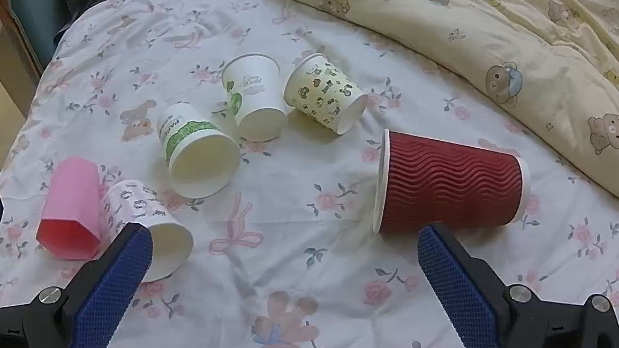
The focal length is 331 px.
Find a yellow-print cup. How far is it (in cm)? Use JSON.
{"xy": [325, 92], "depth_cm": 33.4}
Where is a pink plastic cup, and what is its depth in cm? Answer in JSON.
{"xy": [69, 213], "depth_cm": 24.2}
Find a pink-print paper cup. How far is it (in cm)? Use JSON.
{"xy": [171, 243], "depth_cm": 25.3}
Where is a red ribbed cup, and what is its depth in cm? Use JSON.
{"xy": [449, 182], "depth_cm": 22.0}
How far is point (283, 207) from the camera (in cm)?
30.0
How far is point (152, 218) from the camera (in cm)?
23.3
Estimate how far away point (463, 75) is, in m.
0.371
